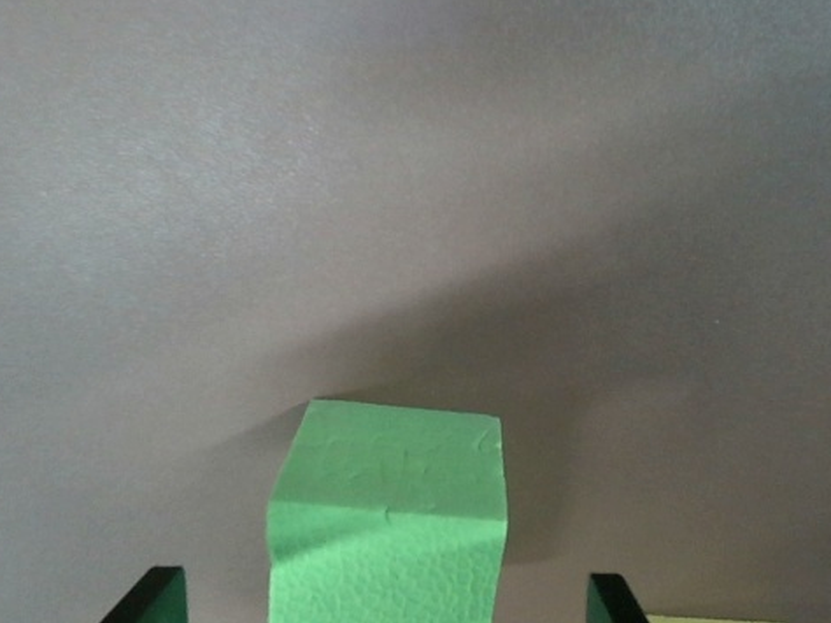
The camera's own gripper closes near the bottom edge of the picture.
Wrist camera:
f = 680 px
Q1. how far is the green block @ [386, 551] off the gripper line vertically in the hand cam
Use inches.
A1. up 0.5 in

Q2. Report the depth value at the green block @ [386, 551]. Use inches.
A2. 6.6 in

